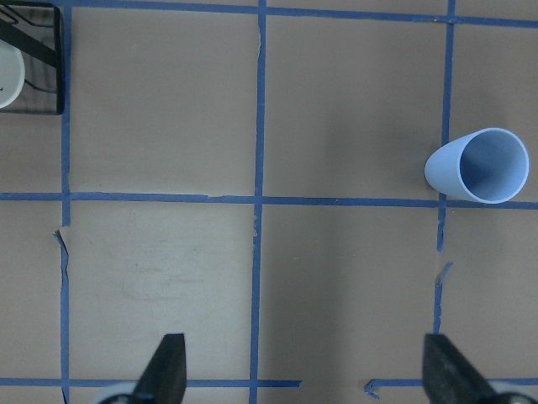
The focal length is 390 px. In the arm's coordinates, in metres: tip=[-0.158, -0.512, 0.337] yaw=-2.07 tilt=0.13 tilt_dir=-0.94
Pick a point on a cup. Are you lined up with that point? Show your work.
Cup: at (481, 167)
Spot straight below the gripper: (268, 250)
Offset right in the picture ≈ 0.261 m
Offset up in the picture ≈ 0.099 m
Picture right, in the arm's axes = (cos(yaw), sin(yaw)) = (cos(-2.07), sin(-2.07)) = (-0.479, -0.878)
Picture up, in the arm's axes = (-sin(yaw), cos(yaw)) = (0.878, -0.479)
Move = offset right × picture right + offset up × picture up = 0.261 × (-0.479, -0.878) + 0.099 × (0.878, -0.479) = (-0.038, -0.277) m
Target = tip + move = (-0.158, -0.512) + (-0.038, -0.277) = (-0.196, -0.789) m
Distance to move = √((-0.038)² + (-0.277)²) = 0.280 m
Lined up (within 0.02 m)? 0.280 ≥ 0.02, so no
